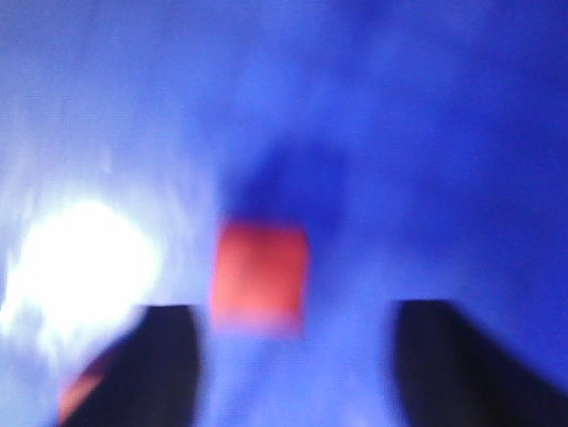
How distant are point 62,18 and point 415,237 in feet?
0.61

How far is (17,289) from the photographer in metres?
0.24

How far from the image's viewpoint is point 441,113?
24.5 cm

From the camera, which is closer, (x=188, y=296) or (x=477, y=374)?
(x=477, y=374)

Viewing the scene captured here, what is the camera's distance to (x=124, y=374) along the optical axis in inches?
3.43

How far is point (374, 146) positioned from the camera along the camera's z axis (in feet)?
0.80

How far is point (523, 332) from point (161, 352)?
212mm

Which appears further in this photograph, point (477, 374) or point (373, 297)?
point (373, 297)

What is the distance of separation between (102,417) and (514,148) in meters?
0.23

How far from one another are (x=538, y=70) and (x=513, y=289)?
0.10 metres

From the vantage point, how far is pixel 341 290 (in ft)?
0.82

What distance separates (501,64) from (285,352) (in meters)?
0.17

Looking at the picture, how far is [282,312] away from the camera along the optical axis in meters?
0.17

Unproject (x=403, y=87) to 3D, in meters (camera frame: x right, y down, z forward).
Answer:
(0.056, -0.058, 0.242)

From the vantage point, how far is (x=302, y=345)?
25.1 cm

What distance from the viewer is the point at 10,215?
0.23 m

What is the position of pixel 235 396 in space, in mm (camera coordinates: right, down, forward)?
(-22, 85, 251)

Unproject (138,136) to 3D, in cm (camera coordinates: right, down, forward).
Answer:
(-6.5, -3.4, 23.6)

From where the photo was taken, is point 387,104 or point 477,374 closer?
point 477,374

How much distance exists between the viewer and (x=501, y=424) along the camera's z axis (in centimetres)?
7.3

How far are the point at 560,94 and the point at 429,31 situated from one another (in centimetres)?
6.9
